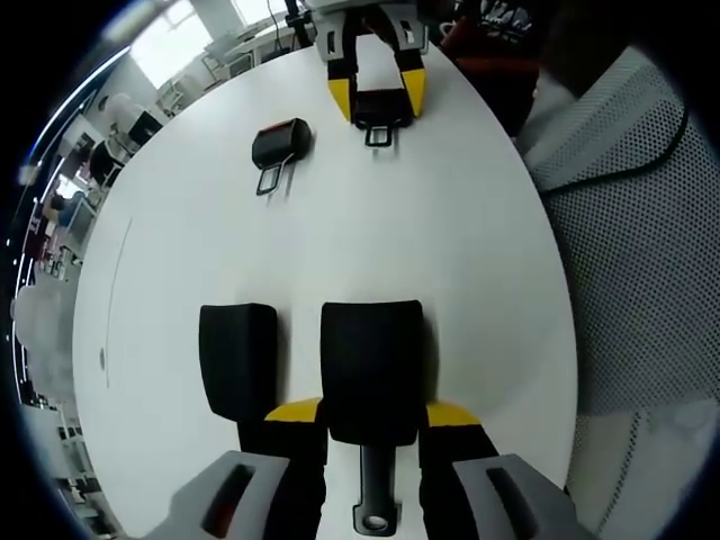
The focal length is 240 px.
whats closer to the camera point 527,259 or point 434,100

point 527,259

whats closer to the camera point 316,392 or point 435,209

point 316,392

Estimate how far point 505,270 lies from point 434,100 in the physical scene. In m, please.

0.20 metres

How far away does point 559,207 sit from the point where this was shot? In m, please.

0.14 metres

